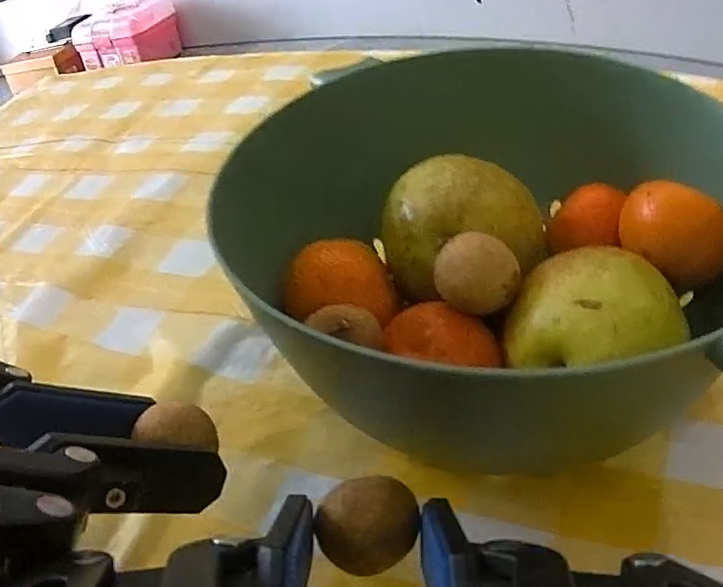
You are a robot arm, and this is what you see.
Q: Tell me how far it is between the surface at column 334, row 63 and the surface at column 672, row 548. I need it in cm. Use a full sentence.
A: Taking depth into account, the surface at column 334, row 63 and the surface at column 672, row 548 are 43.9 centimeters apart.
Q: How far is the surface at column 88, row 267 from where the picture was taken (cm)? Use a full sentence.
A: The distance from the camera to the surface at column 88, row 267 is 34.4 centimeters.
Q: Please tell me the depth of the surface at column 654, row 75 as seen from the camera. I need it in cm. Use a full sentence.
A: The camera is separated from the surface at column 654, row 75 by 24.9 centimeters.
